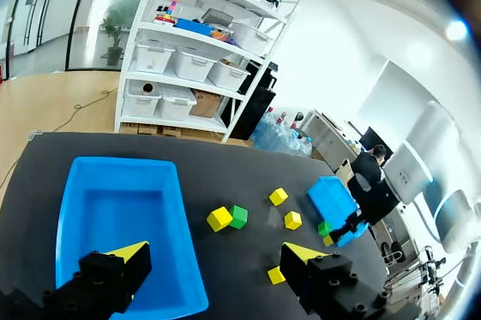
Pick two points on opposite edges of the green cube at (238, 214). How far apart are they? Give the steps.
Real size ≈ 4.3 cm
Opposite edges: (238, 206), (238, 228)
Size in the image = 228 - 206 = 22 px
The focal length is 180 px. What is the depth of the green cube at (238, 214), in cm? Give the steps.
Depth = focal length × real size / size in the image = 180 × 4.3 / 22 = 35.2 cm
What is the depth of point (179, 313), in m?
0.150
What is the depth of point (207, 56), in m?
1.268
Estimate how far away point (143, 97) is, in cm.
120.7
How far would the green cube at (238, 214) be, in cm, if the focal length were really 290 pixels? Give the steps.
Depth = focal length × real size / size in the image = 290 × 4.3 / 22 = 56.7 cm
